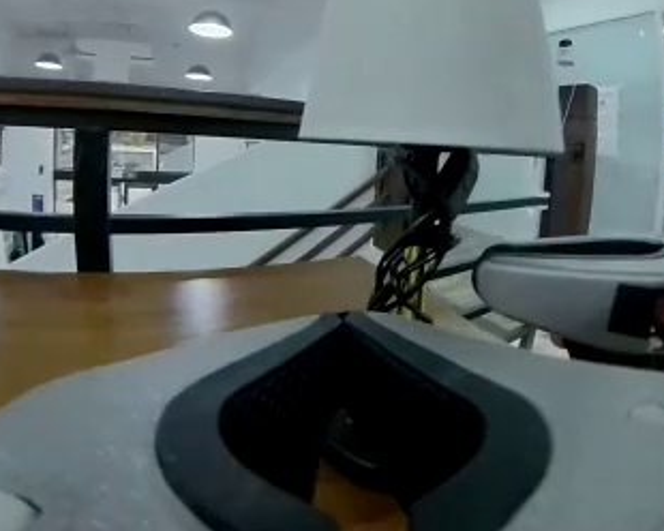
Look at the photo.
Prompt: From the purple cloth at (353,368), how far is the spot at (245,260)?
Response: No purple cloth visible.

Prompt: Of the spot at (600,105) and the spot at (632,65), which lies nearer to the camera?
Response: The spot at (632,65).

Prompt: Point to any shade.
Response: (429,7)

